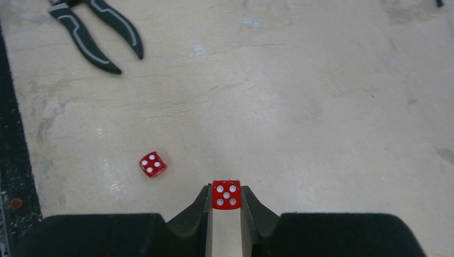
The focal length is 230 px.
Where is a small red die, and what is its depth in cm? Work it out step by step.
Location: (153, 166)
Opposite edges: (145, 156), (159, 173)
Span in the image = sqrt((159 - 145)^2 + (173 - 156)^2) = 22 px
Actual span ≈ 1.9 cm
Distance from the camera = focal length * actual span / span in the image = 230 * 1.9 / 22 = 19.9 cm
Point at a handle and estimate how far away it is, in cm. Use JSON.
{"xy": [60, 12], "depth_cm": 23.8}
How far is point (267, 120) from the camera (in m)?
0.230
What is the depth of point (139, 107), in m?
0.226
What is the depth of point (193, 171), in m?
0.213
